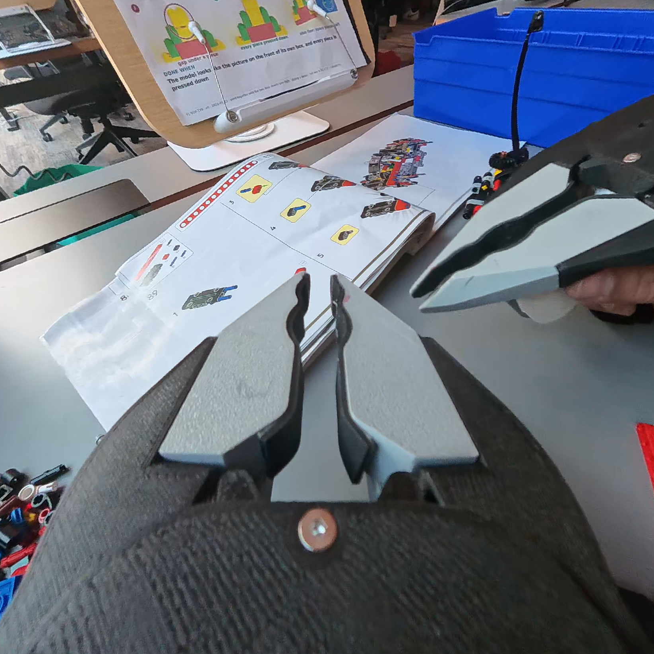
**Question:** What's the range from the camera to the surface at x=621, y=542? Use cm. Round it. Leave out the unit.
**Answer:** 15

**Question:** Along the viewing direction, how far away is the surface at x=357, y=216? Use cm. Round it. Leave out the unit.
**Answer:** 27

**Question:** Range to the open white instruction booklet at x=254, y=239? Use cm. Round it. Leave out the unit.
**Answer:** 28

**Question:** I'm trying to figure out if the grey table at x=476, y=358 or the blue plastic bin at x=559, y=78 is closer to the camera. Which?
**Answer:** grey table

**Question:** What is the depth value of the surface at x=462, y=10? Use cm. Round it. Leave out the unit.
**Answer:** 67

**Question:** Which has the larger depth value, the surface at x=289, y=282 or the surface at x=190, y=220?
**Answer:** surface at x=190, y=220

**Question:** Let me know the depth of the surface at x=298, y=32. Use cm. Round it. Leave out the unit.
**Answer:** 37

